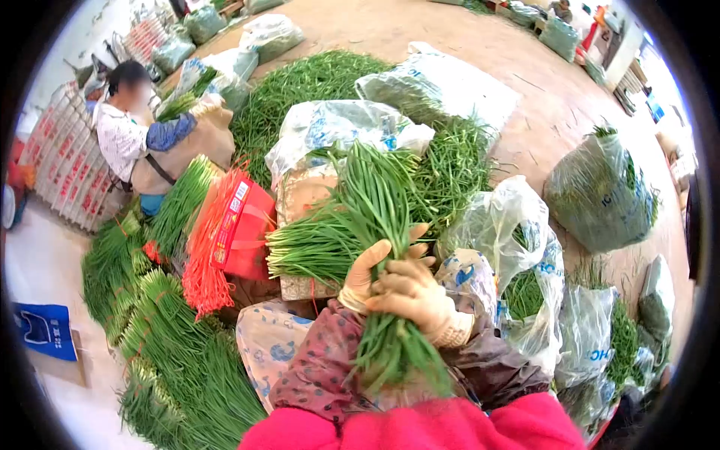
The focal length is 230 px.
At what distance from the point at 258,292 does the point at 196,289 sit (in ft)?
1.478

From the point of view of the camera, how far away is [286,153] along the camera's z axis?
0.754m

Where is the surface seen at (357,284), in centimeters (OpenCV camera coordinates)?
(0.5, 8.3, 32.9)

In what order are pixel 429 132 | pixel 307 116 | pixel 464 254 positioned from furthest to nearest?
pixel 307 116 → pixel 429 132 → pixel 464 254

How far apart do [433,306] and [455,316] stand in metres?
0.049

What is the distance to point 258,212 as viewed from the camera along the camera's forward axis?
2.130 ft

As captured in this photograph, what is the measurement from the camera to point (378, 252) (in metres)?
0.309

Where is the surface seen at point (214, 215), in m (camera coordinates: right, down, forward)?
(-0.412, -0.037, 0.593)

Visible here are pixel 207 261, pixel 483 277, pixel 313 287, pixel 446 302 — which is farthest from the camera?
pixel 313 287

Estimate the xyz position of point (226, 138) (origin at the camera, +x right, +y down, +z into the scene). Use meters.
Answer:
(-0.660, -0.465, 1.003)

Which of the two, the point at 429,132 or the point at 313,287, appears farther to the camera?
the point at 429,132

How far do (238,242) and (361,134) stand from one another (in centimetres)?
55.4

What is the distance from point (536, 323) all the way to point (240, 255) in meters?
1.006

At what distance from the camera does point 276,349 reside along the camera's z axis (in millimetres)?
420

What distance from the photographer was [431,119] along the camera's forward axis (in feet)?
2.663

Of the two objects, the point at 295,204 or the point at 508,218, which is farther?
the point at 295,204

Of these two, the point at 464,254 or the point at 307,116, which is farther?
the point at 307,116

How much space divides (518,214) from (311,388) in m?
0.673

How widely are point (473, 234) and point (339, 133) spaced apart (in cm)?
59.1

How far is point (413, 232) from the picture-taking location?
1.149 feet

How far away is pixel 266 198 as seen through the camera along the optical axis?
0.723 metres

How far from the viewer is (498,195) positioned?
1.988 feet

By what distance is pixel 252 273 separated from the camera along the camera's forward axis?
69.8 centimetres
